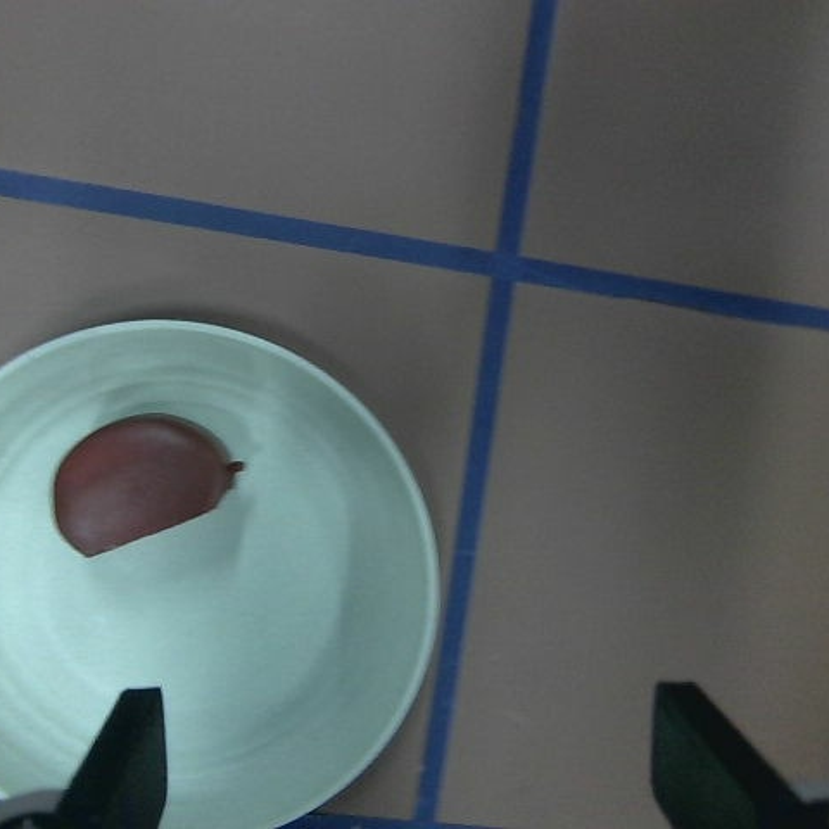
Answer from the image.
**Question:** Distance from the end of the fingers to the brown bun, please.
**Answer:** 15.2 centimetres

